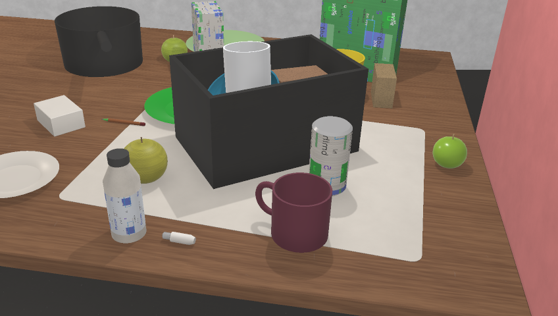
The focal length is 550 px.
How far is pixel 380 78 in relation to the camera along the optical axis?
1195mm

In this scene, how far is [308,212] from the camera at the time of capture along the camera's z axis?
77.2 centimetres

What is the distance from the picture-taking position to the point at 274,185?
80.9cm

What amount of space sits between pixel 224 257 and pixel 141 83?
649mm

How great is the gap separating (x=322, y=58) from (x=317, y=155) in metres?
0.272

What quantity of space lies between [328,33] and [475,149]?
18.43 inches

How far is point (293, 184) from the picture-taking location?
846mm

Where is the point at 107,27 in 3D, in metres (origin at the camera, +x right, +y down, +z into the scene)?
(-0.455, -0.345, 1.463)

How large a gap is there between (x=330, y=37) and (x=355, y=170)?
0.466 m

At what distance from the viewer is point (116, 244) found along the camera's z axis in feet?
2.670

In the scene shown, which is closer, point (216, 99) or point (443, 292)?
point (443, 292)

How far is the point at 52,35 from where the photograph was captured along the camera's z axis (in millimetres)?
1569

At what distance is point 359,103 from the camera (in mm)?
1004

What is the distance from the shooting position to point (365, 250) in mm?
818

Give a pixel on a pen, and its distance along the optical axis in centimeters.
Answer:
(125, 122), 112.7 centimeters

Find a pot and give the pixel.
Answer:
[87, 45]

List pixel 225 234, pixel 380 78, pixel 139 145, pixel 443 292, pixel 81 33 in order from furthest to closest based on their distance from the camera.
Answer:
pixel 81 33 → pixel 380 78 → pixel 139 145 → pixel 225 234 → pixel 443 292

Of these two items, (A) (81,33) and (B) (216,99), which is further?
(A) (81,33)

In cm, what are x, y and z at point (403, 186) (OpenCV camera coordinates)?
(21.7, 5.0, 96.5)

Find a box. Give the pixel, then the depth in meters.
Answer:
(383,85), 1.203 meters
